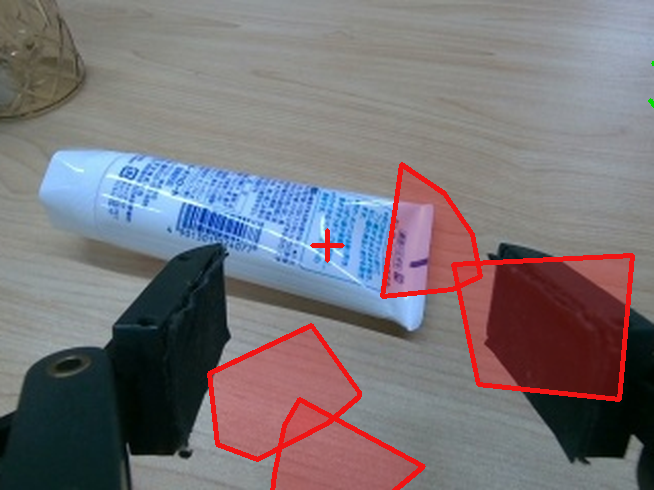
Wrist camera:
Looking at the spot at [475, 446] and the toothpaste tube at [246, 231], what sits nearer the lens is the spot at [475, 446].
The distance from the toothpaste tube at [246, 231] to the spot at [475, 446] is 10.6 centimetres.
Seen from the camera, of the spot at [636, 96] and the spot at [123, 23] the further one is the spot at [123, 23].
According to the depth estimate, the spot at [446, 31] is 30.2 centimetres from the camera.
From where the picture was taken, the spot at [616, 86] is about 25.8 centimetres away.
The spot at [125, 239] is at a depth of 17.2 centimetres.
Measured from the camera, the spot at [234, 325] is 17.0 centimetres away.
